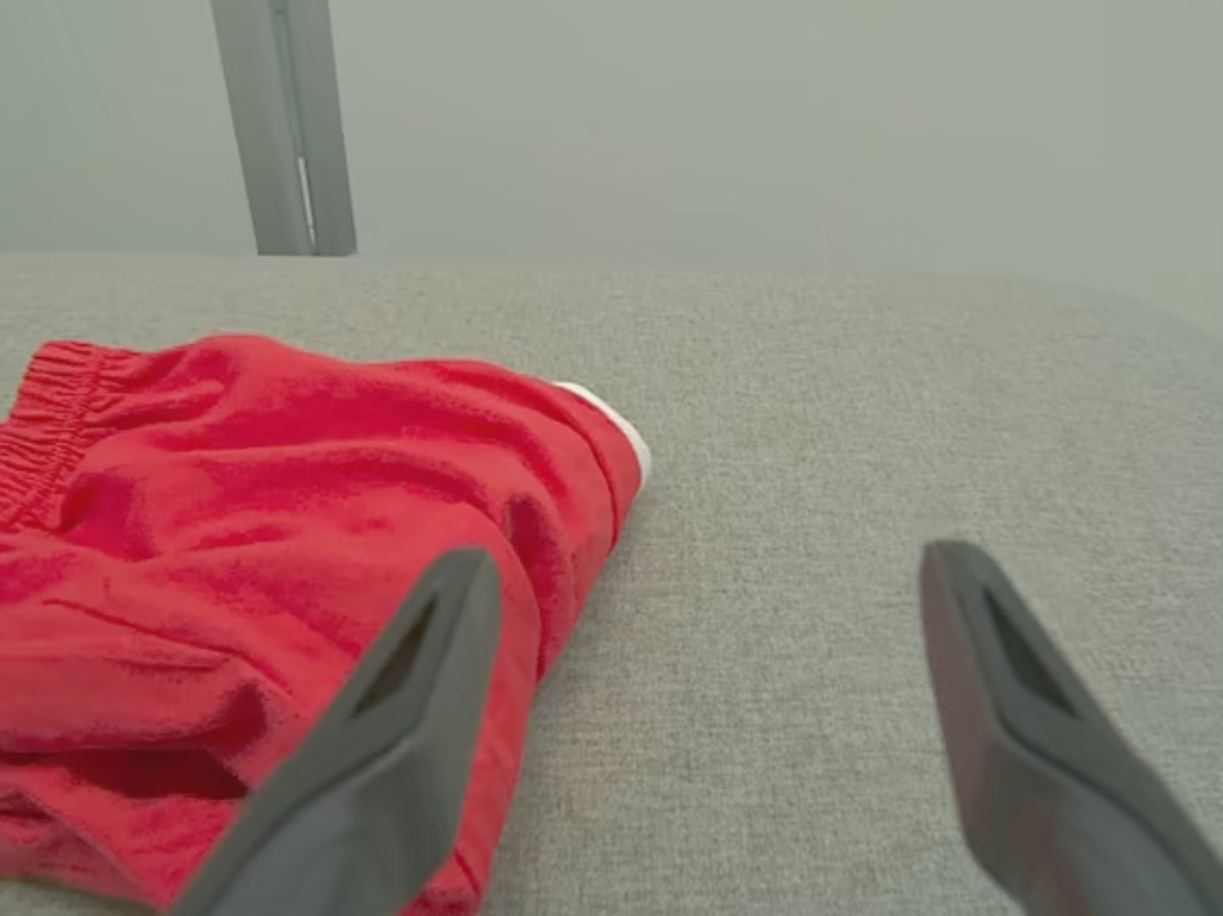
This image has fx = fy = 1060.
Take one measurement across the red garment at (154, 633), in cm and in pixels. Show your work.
Physical span ~ 13.2 cm
Endpoints: (100, 892), (217, 338)
Apparent span = sqrt((217 - 100)**2 + (892 - 338)**2) = 566 px
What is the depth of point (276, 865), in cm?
7.3
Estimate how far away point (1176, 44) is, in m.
0.731
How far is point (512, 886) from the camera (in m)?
0.214
